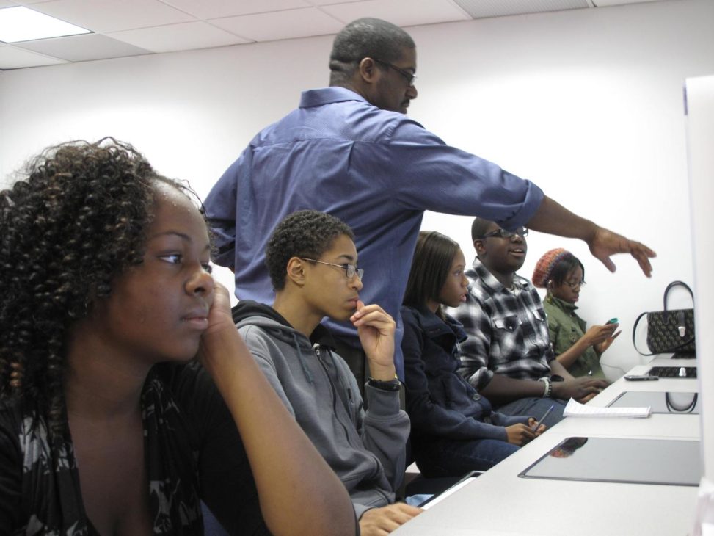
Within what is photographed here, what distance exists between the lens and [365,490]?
173cm

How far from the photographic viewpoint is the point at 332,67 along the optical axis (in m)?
2.44

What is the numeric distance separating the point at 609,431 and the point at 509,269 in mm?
1852

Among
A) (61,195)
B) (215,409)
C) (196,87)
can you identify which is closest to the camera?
(61,195)

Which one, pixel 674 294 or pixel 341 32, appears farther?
pixel 674 294

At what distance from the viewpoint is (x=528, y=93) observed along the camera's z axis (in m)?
4.90

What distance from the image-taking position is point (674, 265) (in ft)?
15.1

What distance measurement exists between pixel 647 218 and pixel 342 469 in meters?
3.48

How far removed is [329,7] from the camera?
4.67 m

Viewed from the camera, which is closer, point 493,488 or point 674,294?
point 493,488

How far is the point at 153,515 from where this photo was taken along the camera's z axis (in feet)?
3.44

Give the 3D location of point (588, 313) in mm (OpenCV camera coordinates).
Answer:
(1312, 260, 4738)

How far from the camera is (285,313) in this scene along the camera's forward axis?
76.4 inches

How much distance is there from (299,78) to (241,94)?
1.35 ft

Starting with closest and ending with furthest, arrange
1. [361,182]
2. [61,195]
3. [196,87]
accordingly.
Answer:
[61,195] < [361,182] < [196,87]

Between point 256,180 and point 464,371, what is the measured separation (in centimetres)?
121

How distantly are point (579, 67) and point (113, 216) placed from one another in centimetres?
428

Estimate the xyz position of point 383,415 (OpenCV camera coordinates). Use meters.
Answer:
(0.06, 0.33, 1.85)

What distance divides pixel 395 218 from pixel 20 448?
4.64ft

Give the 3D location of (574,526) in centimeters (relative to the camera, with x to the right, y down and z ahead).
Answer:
(27, 32, 105)

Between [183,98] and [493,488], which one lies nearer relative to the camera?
[493,488]

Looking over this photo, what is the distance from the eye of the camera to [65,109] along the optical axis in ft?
19.4

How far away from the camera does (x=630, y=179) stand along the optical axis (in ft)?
15.4
